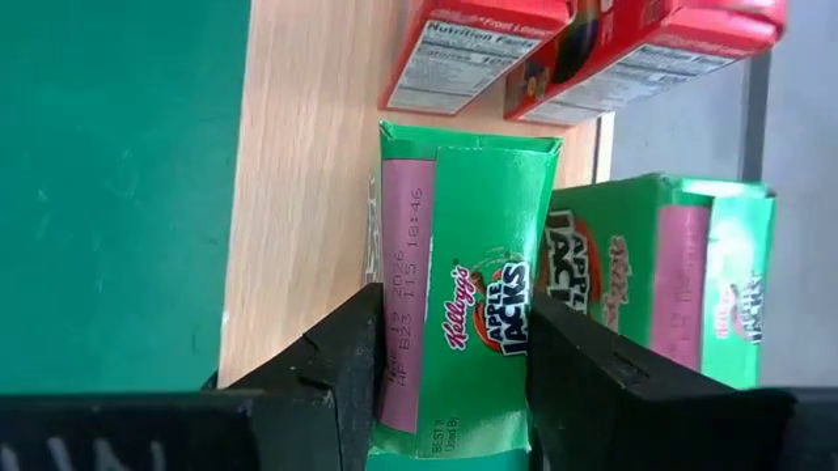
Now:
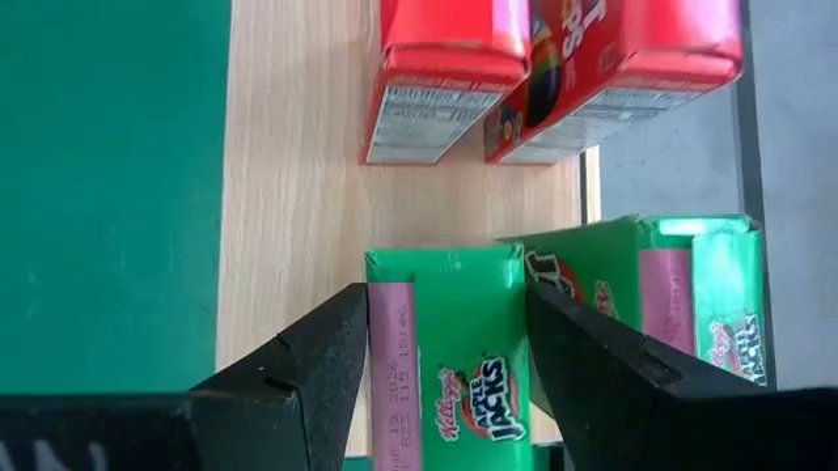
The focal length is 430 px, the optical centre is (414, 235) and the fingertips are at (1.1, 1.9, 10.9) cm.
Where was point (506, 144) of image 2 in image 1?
[528, 101]
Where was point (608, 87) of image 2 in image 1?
[646, 43]
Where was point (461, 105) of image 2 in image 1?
[497, 49]
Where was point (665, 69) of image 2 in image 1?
[708, 29]
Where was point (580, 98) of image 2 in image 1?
[615, 54]
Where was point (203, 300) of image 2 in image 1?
[212, 232]
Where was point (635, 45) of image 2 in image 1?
[681, 1]
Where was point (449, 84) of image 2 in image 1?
[491, 24]
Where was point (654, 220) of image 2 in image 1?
[677, 179]
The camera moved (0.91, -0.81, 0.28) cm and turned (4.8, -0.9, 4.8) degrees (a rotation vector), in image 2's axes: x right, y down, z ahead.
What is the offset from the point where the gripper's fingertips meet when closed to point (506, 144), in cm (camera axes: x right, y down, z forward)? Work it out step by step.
Match in image 1: (528, 101)
Lens distortion: small
Without the rotation = (528, 101) rotated by (-4.8, 0.9, -4.8) degrees = (523, 130)
Parallax in x = 523 - 506 = 17 px
Pixels from centre = 523 - 414 = 109 px
Depth = (focal length * move right - pixels from centre * move ahead) / parallax = (430 * 0.91 - 109 * 0.28) / 17 = (391.3 - 30.52) / 17 = 360.78 / 17 = 21.2 cm
Right of the camera = (x - centre x) * depth / focal length = (506 - 414) * 21.2 / 430 = 4.5 cm
Down from the camera = (y - centre y) * depth / focal length = (144 - 235) * 21.2 / 430 = -4.5 cm
From the fingertips = (right, down, depth) - fingertips = (4.5, -4.5, 21.2) - (1.1, 1.9, 10.9) = (3.4, -6.4, 10.3) cm
Between the fingers? no
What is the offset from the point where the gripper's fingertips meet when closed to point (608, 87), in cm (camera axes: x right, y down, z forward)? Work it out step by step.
Match in image 1: (646, 43)
Lens distortion: small
Without the rotation = (646, 43) rotated by (-4.8, 0.9, -4.8) degrees = (632, 65)
Parallax in x = 632 - 608 = 24 px
Pixels from centre = 632 - 414 = 218 px
Depth = (focal length * move right - pixels from centre * move ahead) / parallax = (430 * 0.91 - 218 * 0.28) / 24 = (391.3 - 61.04) / 24 = 330.26 / 24 = 13.8 cm
Right of the camera = (x - centre x) * depth / focal length = (608 - 414) * 13.8 / 430 = 6.2 cm
Down from the camera = (y - centre y) * depth / focal length = (87 - 235) * 13.8 / 430 = -4.7 cm
From the fingertips = (right, down, depth) - fingertips = (6.2, -4.7, 13.8) - (1.1, 1.9, 10.9) = (5.1, -6.6, 2.9) cm
Between the fingers? no
